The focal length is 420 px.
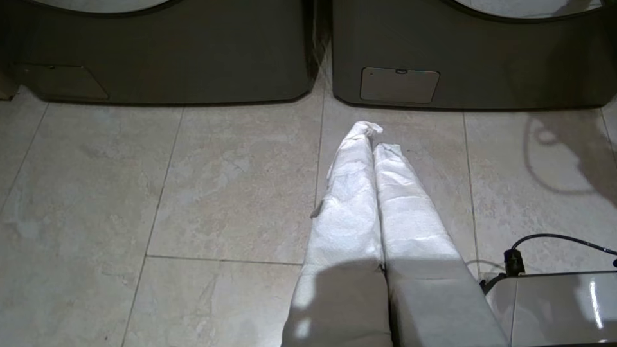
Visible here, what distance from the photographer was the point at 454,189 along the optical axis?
3.104 ft

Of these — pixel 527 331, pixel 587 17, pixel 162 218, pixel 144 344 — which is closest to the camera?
pixel 527 331

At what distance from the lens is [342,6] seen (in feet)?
2.62

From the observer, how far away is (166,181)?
1.02 m

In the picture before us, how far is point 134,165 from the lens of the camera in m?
1.05

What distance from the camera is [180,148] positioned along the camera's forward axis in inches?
41.74

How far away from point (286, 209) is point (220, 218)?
0.15 meters

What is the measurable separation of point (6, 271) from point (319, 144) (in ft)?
2.47

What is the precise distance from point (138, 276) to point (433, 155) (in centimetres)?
71.9

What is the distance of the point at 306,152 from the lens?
1.02 m

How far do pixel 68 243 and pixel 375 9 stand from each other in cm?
83.5

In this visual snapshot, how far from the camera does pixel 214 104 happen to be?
3.639 feet

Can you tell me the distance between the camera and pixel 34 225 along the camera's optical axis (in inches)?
39.67

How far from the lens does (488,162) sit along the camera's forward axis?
0.97 m

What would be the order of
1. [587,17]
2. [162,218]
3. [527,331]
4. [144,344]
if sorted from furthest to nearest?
[162,218] → [144,344] → [587,17] → [527,331]

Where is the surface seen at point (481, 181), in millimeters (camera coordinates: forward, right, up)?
(949, 401, -19)

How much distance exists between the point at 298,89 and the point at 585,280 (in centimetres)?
72.7

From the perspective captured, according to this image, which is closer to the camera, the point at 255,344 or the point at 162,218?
the point at 255,344

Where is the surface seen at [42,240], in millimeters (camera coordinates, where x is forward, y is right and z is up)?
(989, -605, -152)

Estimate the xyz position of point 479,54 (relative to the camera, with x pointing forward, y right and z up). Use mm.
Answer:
(843, 352, 243)

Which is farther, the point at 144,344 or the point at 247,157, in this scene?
the point at 247,157

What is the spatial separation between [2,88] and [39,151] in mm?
192

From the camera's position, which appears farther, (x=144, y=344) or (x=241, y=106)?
(x=241, y=106)
